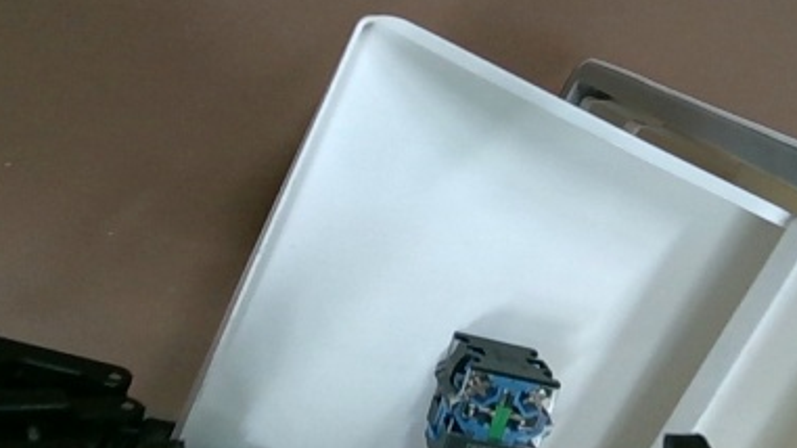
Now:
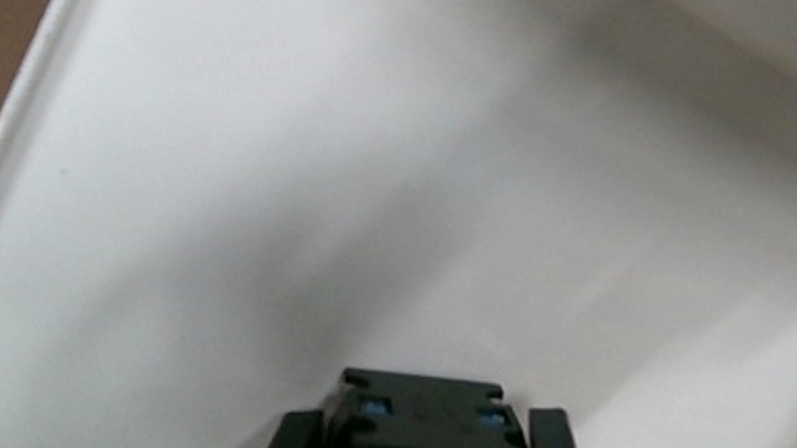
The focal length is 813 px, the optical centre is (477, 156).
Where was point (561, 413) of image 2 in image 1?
on the gripper
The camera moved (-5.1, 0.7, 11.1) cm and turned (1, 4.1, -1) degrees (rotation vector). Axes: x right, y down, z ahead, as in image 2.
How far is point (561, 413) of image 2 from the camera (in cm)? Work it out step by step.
Match in image 1: it moves with the camera, so can't triangulate
Depth by eye ≈ 15.5 cm
